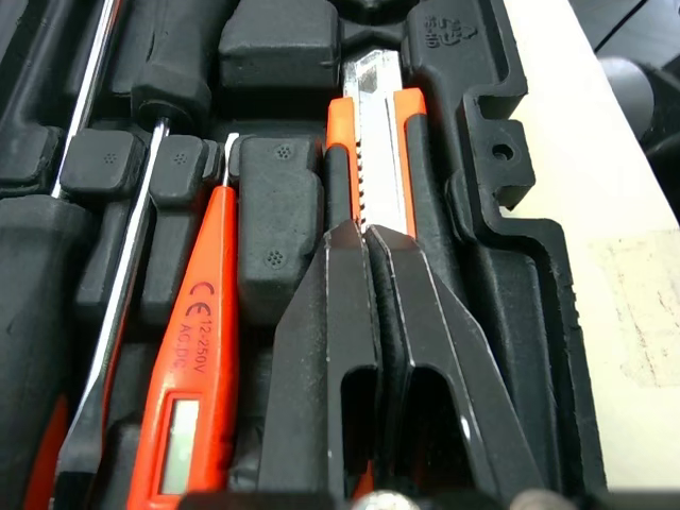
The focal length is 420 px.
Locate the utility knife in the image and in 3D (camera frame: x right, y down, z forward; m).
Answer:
[376,128], at (0.010, -0.036, 0.120)

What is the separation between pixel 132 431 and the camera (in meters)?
0.09

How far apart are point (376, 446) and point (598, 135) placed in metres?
0.13

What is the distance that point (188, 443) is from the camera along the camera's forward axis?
8.4 cm

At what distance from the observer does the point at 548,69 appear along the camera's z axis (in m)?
0.15

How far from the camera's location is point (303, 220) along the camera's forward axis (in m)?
0.10

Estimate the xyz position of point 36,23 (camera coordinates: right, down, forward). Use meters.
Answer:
(-0.093, -0.070, 0.127)

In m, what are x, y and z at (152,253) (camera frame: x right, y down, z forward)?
(-0.047, 0.000, 0.103)

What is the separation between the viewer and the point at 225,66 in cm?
12.9

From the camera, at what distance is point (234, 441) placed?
0.295ft

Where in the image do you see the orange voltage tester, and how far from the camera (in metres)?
(191, 351), 0.090 metres

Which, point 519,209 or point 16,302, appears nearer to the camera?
point 16,302

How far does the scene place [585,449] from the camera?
3.04 inches

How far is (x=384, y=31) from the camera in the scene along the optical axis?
0.456 ft

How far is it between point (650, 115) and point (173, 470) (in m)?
0.30

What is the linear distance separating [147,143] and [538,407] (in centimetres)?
12.2

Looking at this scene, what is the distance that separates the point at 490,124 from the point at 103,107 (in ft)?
0.38

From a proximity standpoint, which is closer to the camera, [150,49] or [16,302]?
[16,302]
